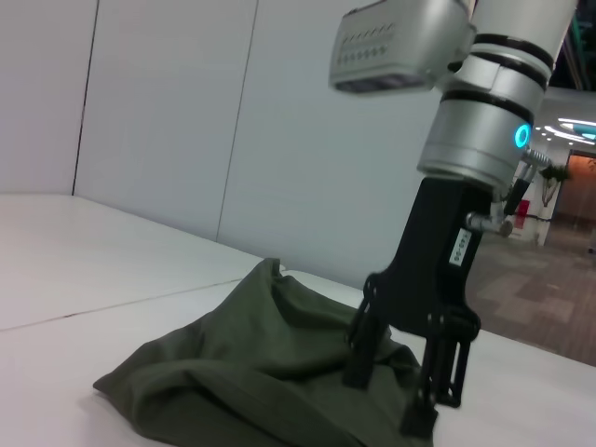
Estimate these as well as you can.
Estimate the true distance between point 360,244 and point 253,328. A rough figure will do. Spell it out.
fifty-one centimetres
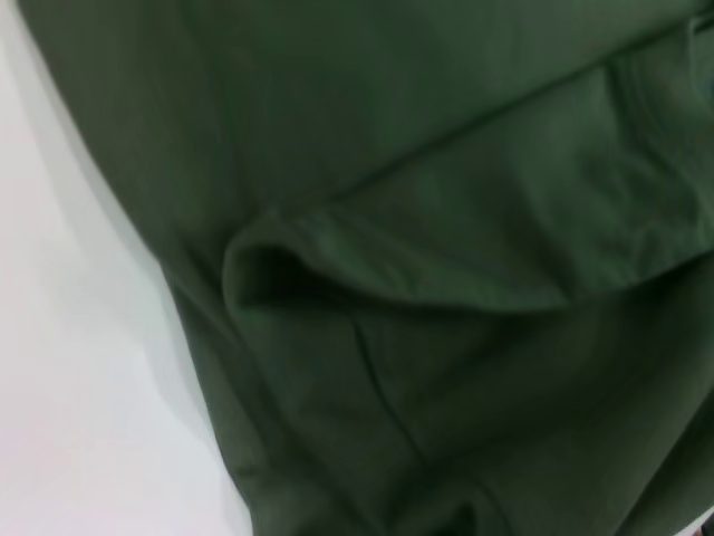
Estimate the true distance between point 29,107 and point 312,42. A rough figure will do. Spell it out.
nine centimetres
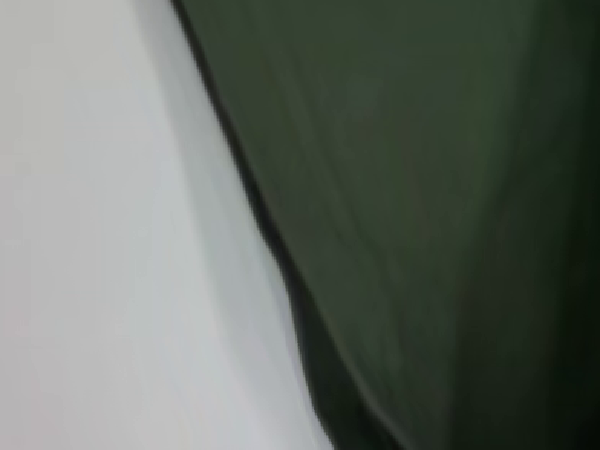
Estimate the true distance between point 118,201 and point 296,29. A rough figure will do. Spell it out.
five centimetres
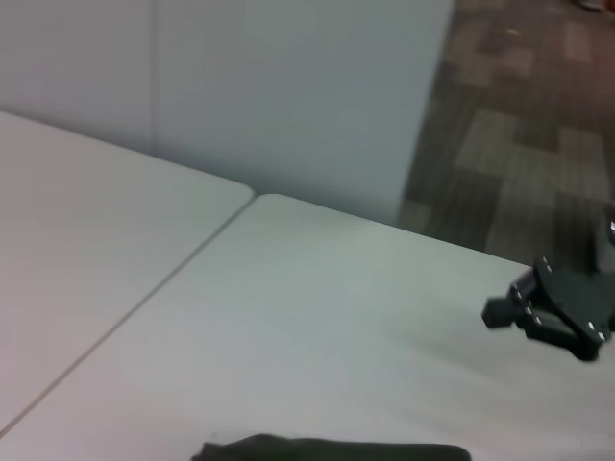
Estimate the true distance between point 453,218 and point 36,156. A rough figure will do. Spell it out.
one hundred seventy-four centimetres
